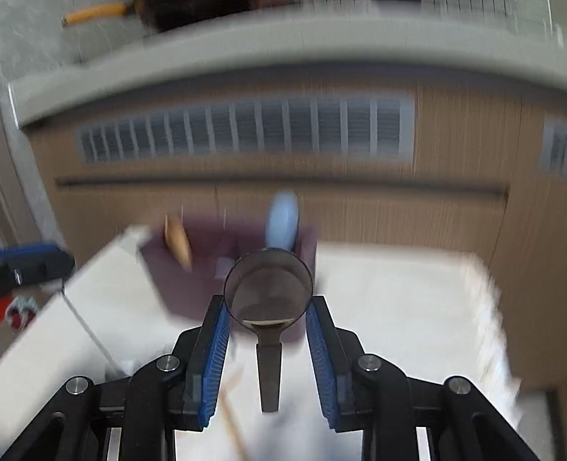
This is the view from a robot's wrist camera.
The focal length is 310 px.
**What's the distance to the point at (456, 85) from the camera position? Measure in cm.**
30.3

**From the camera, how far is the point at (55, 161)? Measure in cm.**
54.2

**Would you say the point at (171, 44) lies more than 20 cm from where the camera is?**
yes

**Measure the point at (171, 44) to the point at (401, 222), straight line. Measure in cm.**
40.5

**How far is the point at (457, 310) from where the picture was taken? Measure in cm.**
33.0

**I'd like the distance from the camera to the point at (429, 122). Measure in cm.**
33.7

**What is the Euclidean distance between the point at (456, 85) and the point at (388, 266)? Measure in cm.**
26.2

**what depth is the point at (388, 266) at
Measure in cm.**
42.1

